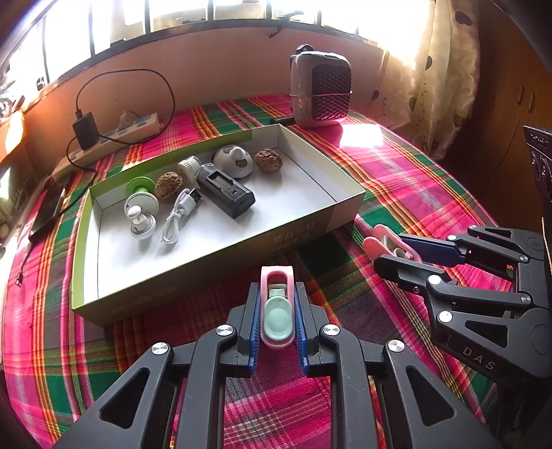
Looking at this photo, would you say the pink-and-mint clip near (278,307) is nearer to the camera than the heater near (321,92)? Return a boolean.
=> true
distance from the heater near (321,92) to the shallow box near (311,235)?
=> roughly 24.0 centimetres
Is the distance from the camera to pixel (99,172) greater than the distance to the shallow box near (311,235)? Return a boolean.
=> true
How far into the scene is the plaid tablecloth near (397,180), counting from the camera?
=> roughly 23.9 centimetres
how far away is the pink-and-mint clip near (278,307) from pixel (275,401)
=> roughly 6.3 centimetres
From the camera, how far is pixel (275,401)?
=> roughly 9.8 centimetres
